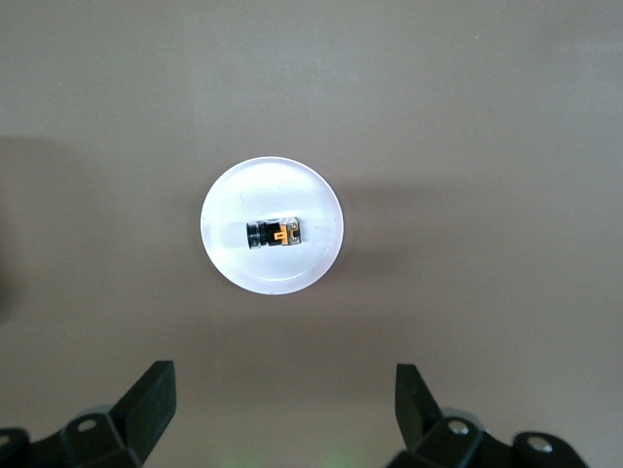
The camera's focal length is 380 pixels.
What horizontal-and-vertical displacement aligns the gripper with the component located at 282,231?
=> Left by 2.5 cm and up by 2.9 cm
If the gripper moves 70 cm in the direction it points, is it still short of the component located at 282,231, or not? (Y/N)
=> N
